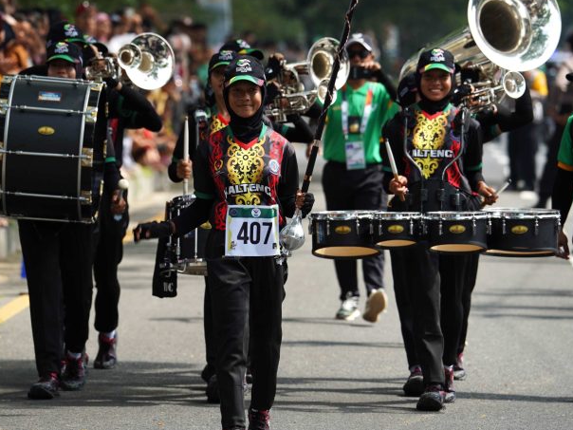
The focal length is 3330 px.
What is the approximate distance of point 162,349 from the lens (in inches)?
879

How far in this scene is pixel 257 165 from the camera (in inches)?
639

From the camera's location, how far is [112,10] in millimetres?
59078

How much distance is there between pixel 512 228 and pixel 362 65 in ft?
19.9

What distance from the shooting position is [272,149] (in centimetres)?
1641

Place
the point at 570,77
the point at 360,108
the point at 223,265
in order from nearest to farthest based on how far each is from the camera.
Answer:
the point at 223,265
the point at 570,77
the point at 360,108

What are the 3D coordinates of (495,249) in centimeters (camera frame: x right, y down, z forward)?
(114, 19, 1821)

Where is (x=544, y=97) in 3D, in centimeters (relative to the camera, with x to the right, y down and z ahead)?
(380, -174, 4917)

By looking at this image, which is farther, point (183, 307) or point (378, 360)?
point (183, 307)

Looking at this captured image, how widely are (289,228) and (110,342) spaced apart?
4.98 m

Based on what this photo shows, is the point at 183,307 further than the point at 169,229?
Yes

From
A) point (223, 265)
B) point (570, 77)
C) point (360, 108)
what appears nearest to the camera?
point (223, 265)

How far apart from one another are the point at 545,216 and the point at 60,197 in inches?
106

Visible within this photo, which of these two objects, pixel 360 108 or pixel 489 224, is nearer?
pixel 489 224

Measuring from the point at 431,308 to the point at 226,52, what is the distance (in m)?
1.88

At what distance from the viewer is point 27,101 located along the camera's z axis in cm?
1852

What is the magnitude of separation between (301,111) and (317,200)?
2491cm

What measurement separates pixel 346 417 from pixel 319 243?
95cm

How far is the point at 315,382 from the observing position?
20.2 m

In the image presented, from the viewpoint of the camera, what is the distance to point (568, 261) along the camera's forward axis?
3289 centimetres

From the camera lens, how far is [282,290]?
54.0 feet

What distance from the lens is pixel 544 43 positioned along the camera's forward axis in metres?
20.6

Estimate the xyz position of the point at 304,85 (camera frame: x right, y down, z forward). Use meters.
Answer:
(0.12, -0.85, 22.00)
